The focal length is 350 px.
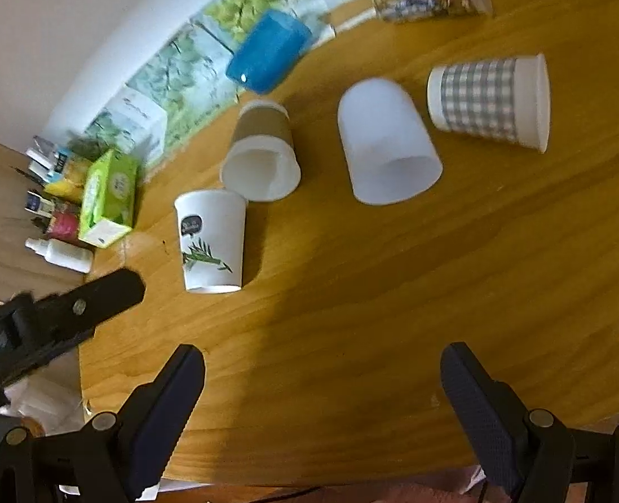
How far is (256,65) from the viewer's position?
35.4 cm

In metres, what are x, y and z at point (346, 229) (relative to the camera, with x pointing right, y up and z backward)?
(0.030, 0.018, -0.282)

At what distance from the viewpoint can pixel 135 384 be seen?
1.266 feet

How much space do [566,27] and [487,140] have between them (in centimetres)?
16.7

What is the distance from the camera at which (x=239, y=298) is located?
32.3cm

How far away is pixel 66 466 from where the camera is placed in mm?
57

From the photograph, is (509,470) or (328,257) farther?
(328,257)

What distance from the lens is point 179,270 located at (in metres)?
0.383

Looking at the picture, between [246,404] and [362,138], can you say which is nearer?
[362,138]

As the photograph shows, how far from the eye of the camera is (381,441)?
0.221 meters

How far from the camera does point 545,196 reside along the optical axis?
0.202m

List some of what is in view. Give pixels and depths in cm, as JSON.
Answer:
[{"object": "translucent cup", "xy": [385, 140], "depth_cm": 22.2}, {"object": "checked cup", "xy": [491, 100], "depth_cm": 18.6}]

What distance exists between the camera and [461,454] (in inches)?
7.44

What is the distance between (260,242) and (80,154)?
0.478 m

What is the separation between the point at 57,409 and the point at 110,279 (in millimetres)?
609

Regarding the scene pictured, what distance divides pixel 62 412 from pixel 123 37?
0.656m

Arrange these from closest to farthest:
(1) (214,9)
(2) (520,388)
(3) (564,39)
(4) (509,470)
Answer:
(4) (509,470)
(2) (520,388)
(3) (564,39)
(1) (214,9)

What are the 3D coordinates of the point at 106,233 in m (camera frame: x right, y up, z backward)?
(-0.306, 0.028, -0.462)
